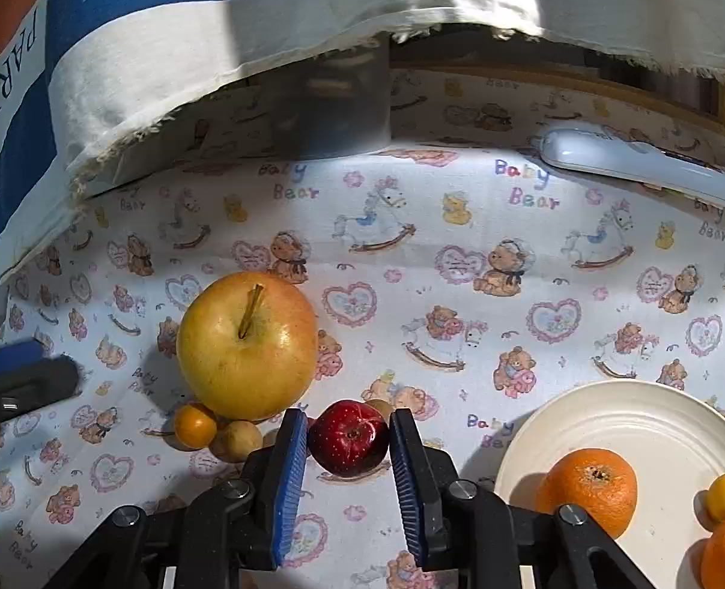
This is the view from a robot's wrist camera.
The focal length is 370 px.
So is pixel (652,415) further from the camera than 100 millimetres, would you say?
yep

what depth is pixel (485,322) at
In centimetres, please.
In this image, the depth of pixel (485,322) is roughly 22.0 centimetres.

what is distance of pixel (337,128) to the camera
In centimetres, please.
Looking through the camera, pixel (337,128) is about 19.6 centimetres away.

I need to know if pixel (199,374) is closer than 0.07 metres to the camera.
nope

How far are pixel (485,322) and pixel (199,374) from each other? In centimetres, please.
The direct distance between pixel (485,322) and pixel (199,374) works out to 17.1 centimetres.

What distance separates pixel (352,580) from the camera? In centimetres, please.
Pixel (352,580) lies at roughly 12.9 centimetres from the camera.

